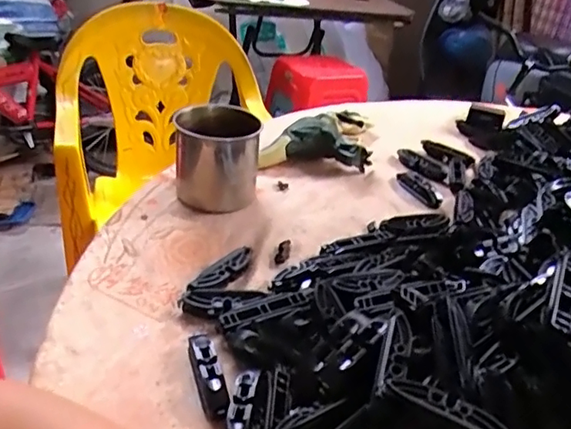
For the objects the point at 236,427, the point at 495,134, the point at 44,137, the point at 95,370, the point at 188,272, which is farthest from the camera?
the point at 44,137

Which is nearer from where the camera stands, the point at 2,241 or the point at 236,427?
the point at 236,427

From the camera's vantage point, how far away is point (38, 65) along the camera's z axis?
6.340 ft

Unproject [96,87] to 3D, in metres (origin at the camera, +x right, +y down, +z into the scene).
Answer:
(-0.816, -0.548, 2.349)

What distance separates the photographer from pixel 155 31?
1.603 m

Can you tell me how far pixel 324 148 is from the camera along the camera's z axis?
71.1 centimetres

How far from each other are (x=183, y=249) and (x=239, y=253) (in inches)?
2.56

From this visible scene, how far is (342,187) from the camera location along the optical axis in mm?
674

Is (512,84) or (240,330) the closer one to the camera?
(240,330)

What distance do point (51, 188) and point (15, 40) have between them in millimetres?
540

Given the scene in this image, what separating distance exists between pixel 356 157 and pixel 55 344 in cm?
41.7

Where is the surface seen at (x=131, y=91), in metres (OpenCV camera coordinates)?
(-0.433, -0.345, 1.526)

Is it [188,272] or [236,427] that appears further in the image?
[188,272]

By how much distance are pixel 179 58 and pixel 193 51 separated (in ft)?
0.189

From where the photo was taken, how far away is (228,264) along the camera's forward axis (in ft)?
1.607

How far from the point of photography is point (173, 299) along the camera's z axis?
464mm

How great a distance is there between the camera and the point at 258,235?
0.554 metres

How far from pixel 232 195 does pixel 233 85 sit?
1.105m

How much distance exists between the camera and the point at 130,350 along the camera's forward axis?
0.412m

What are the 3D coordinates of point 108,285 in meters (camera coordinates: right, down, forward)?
(-0.154, 0.061, 0.473)

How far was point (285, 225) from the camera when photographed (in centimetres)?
58.0

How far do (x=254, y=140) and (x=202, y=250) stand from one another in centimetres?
13.3

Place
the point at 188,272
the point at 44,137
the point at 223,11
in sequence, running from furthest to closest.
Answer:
the point at 223,11 → the point at 44,137 → the point at 188,272
